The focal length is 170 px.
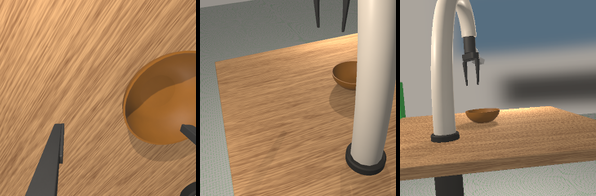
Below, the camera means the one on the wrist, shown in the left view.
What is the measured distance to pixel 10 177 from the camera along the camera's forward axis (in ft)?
1.080

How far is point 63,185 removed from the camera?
36.5 centimetres

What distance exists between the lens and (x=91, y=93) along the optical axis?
0.289 m

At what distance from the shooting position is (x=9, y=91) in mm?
257

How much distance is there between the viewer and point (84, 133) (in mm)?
319

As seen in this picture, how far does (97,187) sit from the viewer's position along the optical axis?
38.5cm

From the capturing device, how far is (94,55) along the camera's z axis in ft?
0.866
